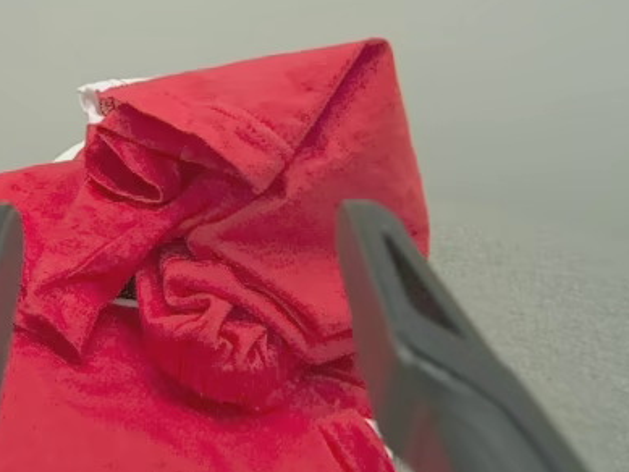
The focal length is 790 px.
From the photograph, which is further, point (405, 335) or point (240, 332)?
point (240, 332)

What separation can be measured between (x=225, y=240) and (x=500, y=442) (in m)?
0.207

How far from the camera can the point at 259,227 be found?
270 millimetres

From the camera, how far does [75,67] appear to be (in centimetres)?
91.5

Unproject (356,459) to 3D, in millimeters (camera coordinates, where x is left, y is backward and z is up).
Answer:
(-14, -283, -76)

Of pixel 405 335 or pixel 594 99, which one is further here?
pixel 594 99

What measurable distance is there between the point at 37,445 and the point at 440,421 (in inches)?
7.76

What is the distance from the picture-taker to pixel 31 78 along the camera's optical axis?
940mm

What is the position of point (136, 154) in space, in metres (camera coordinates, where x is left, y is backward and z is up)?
(0.063, -0.277, 0.029)

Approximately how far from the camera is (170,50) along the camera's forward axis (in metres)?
0.879

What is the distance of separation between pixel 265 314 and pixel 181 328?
29 mm

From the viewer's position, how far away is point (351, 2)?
31.89 inches

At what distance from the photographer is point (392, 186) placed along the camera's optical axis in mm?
281

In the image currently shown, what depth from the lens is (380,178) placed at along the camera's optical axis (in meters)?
0.277

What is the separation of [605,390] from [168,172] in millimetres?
212

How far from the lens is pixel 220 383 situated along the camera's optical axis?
0.911 ft
